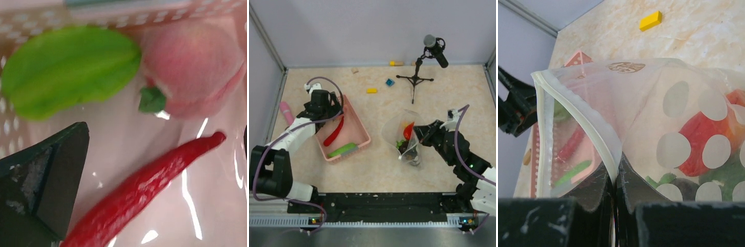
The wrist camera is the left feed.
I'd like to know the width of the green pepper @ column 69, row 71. approx. 52 mm
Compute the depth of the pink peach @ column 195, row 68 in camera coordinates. approx. 173 mm
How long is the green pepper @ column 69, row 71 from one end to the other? approx. 98 mm
